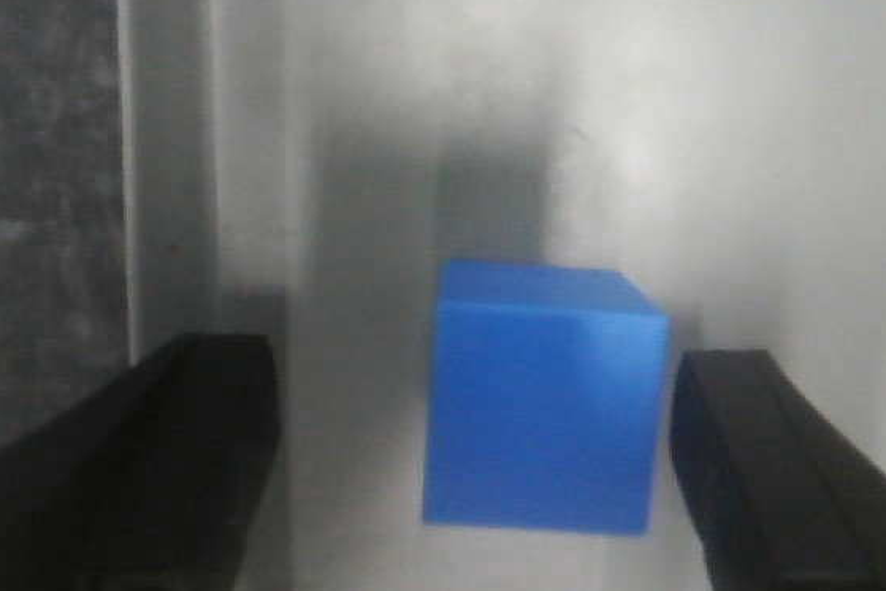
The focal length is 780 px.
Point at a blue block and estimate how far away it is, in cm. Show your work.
Position in the image: (547, 354)
Endpoints: (431, 390), (660, 406)
Apparent size = √((660 − 431)² + (406 − 390)²) = 230 px
Real size ≈ 3.3 cm
Depth = focal length × real size / apparent size = 780 × 3.3 / 230 = 11.2 cm
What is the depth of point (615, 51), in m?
0.140
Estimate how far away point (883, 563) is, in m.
0.072
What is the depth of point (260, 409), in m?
0.112
